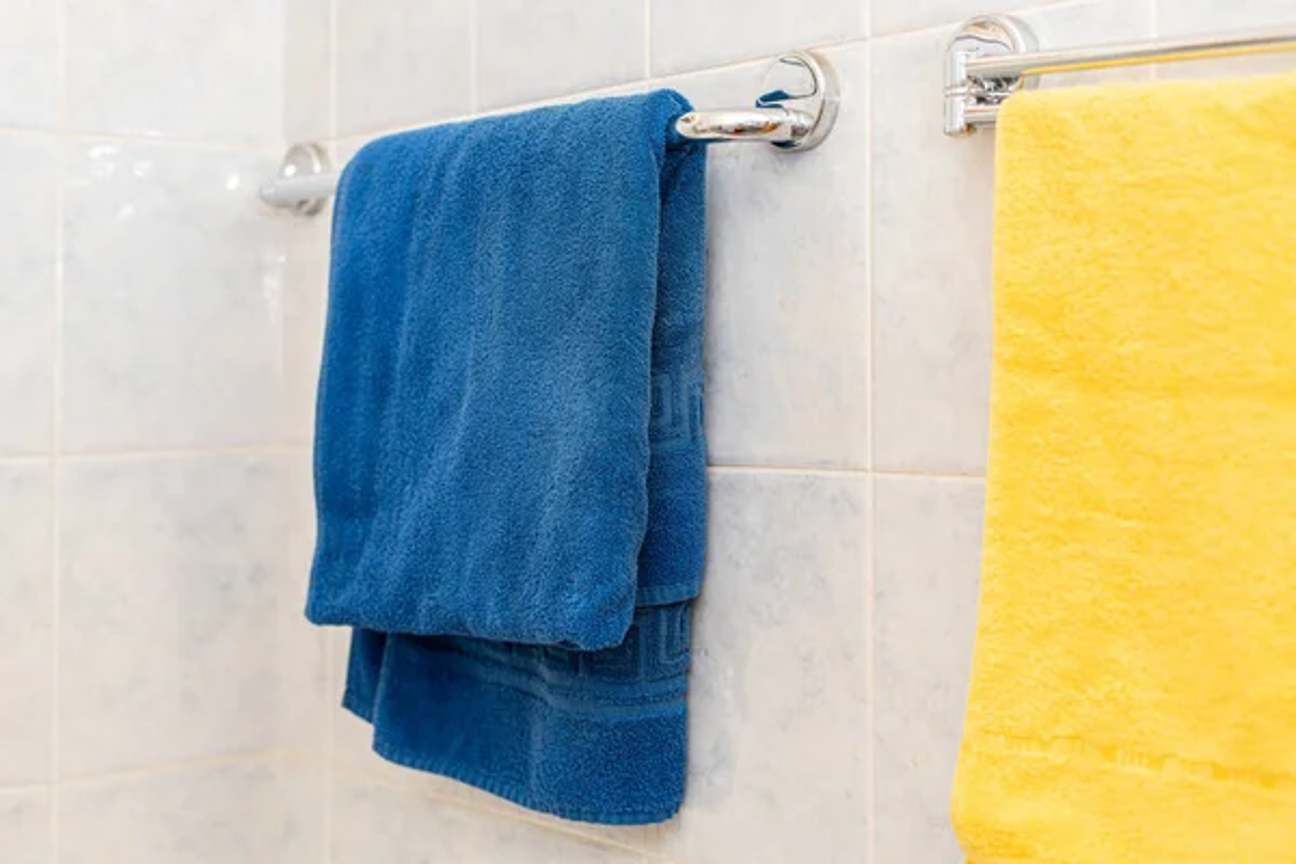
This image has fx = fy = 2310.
The blue towel at column 521, row 448 sits 5.7 ft from the camera.
